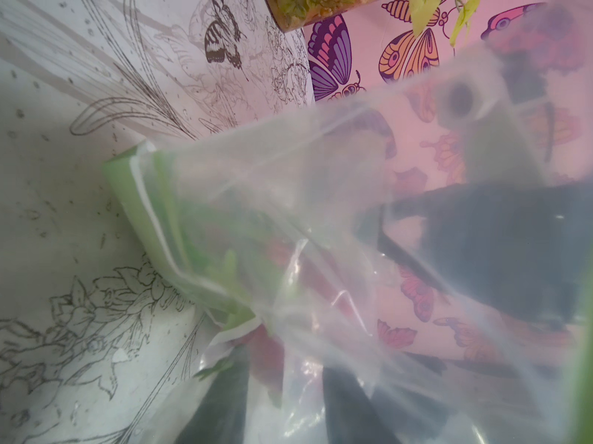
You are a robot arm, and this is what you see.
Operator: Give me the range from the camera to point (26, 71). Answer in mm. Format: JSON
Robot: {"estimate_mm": 81}
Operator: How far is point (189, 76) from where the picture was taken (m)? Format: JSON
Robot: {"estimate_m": 0.161}
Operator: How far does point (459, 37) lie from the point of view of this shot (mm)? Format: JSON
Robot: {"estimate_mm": 476}
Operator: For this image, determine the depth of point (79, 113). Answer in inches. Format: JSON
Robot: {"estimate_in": 3.8}
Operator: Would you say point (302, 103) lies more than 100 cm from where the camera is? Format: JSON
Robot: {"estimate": false}
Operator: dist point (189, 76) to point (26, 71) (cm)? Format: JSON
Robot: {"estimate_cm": 9.3}
